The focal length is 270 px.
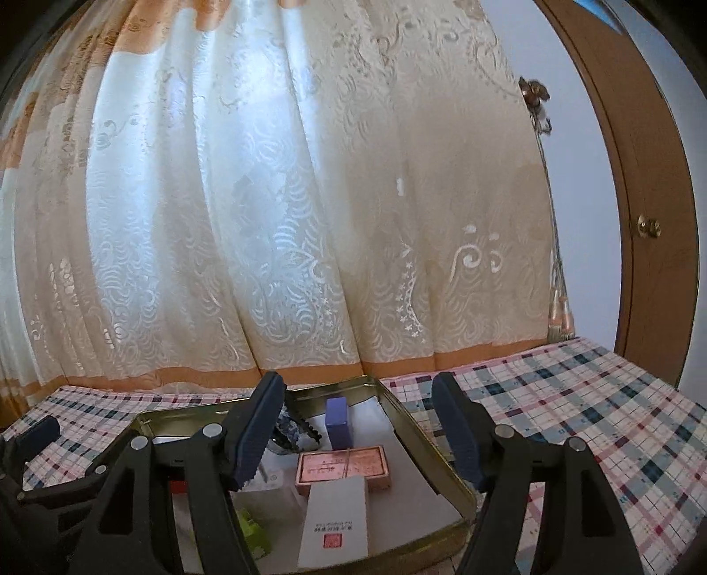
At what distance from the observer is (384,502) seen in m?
0.167

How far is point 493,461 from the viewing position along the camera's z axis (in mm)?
62

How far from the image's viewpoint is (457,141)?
276 mm

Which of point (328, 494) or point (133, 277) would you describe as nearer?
point (328, 494)

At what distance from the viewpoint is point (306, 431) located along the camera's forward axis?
227 millimetres

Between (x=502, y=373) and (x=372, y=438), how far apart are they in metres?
0.204

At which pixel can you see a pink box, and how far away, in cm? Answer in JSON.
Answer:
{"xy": [343, 465], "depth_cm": 19.3}

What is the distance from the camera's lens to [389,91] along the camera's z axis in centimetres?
26.1

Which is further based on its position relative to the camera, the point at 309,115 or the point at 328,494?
the point at 309,115

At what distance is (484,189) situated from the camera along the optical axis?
293 millimetres

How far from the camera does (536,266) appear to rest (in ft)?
1.080

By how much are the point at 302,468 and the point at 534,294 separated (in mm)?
375

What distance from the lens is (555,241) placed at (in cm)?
37.0

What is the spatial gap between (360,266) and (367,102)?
0.215 m

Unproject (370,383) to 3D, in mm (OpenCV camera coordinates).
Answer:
(16, 84, 287)

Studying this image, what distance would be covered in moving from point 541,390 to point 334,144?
1.308 feet

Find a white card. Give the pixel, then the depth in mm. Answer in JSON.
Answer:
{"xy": [336, 518], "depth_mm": 132}

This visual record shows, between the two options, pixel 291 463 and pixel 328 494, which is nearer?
pixel 328 494

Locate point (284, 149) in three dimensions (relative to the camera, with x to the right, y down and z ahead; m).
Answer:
(-0.085, -0.184, 0.276)
